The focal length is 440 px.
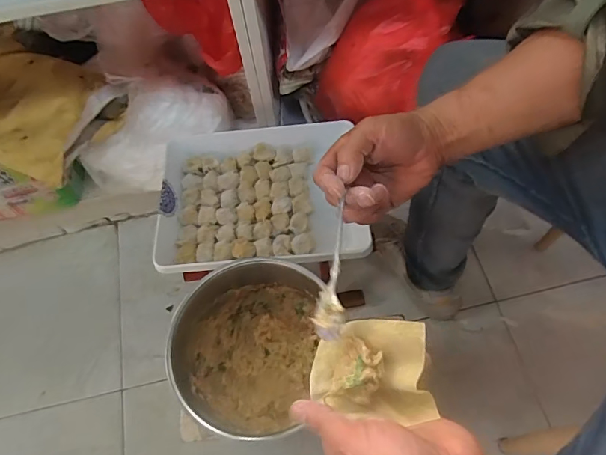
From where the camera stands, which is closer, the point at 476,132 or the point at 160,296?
the point at 476,132

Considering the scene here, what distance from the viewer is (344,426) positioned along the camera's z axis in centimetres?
29.5

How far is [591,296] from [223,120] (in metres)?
0.85

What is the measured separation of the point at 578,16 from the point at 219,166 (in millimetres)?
534

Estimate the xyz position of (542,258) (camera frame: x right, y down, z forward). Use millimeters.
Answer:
(518, 67, 954)

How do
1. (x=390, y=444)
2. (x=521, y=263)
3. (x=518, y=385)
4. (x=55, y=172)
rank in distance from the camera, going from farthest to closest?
(x=521, y=263) → (x=518, y=385) → (x=55, y=172) → (x=390, y=444)

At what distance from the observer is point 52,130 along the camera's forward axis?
0.79 m

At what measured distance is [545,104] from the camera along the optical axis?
383 mm

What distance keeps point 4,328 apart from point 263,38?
2.664 feet

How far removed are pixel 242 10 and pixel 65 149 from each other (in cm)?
40.6

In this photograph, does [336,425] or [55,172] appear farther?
[55,172]

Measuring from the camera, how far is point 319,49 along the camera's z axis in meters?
0.80

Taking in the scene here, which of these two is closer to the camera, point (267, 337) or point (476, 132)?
point (476, 132)

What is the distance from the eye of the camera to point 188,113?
84.6cm

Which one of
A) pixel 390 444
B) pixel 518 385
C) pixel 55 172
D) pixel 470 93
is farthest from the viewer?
pixel 518 385

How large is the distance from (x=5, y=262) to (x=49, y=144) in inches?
15.93

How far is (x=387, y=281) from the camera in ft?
3.06

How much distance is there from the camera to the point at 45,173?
0.76 meters

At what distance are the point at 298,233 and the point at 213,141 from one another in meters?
0.22

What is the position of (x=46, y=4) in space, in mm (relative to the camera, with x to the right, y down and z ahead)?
(-332, -287, 570)

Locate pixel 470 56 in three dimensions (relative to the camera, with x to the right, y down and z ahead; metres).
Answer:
(0.212, -0.216, 0.558)

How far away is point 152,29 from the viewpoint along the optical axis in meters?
0.93

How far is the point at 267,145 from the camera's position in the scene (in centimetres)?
75.2
